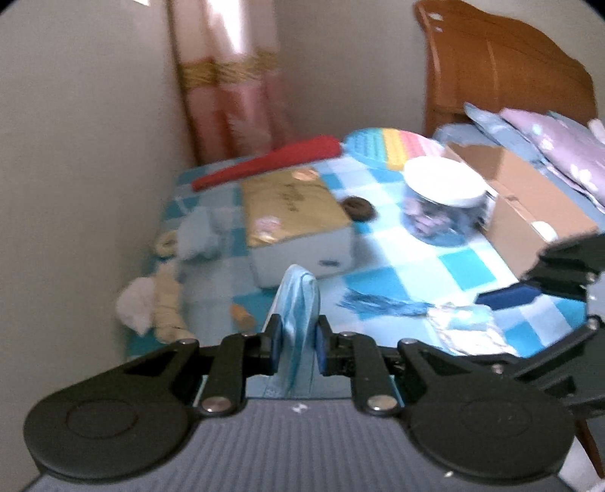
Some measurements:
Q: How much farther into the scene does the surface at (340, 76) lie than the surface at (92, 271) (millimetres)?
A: roughly 825 millimeters
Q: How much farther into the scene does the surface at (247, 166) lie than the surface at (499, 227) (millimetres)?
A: roughly 200 millimeters
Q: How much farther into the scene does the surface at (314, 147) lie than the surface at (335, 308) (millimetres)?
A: roughly 239 millimeters
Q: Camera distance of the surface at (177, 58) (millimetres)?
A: roughly 484 millimeters
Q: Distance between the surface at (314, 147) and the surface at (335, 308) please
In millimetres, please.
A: roughly 342 millimeters
